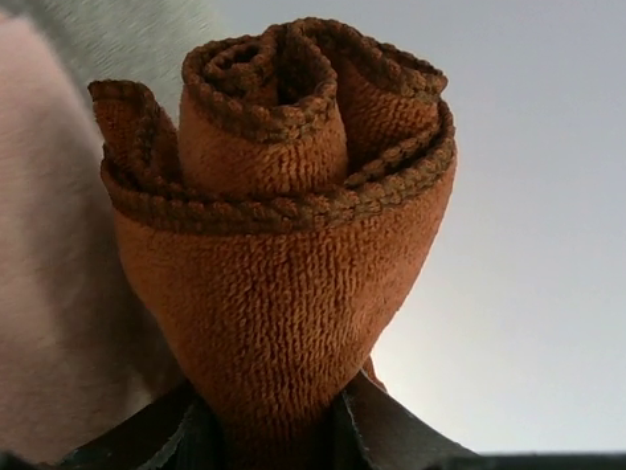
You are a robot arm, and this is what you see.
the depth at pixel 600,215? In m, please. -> about 0.272 m
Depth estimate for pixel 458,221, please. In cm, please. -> about 31.5 cm
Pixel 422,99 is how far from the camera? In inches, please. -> about 3.6 in
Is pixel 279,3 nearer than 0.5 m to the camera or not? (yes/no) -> yes
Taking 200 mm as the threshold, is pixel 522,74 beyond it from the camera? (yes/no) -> yes
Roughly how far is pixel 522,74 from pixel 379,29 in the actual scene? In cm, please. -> about 7.5 cm
